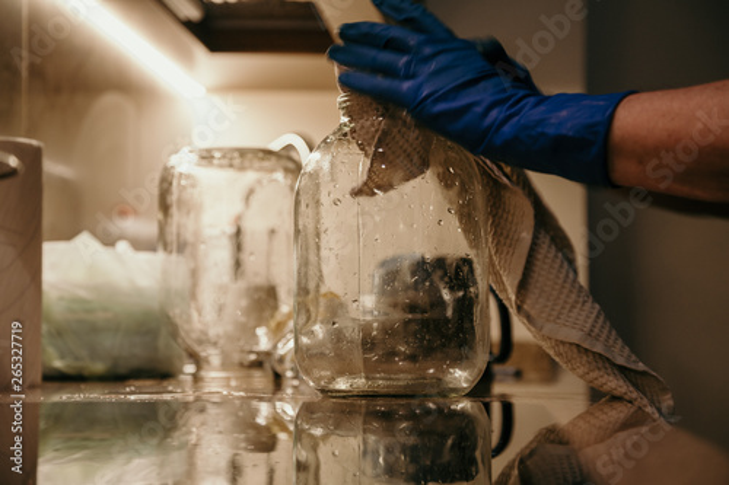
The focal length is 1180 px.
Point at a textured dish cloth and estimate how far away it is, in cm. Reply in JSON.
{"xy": [516, 257], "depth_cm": 97.3}
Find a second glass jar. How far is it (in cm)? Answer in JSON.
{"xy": [391, 265], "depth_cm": 93.0}
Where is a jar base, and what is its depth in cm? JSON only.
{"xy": [391, 388], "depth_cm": 90.8}
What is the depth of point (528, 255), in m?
0.979
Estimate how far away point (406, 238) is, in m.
0.939
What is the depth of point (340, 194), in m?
0.966
